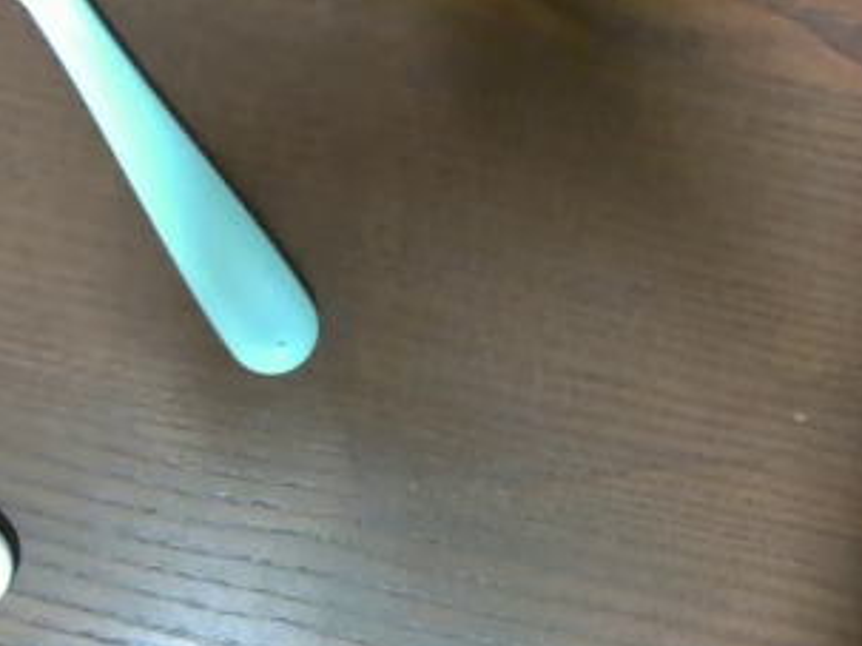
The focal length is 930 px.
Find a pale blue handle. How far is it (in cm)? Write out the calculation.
Pixel: (251, 294)
Edge pixels: (140, 201), (204, 159)
Span in pixels = sqrt((204 - 140)**2 + (201 - 159)**2) = 77 px
Actual span ~ 1.8 cm
Distance from the camera = focal length * actual span / span in pixels = 930 * 1.8 / 77 = 21.7 cm
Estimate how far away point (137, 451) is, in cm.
22.0
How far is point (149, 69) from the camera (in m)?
0.217
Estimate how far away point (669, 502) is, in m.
0.232
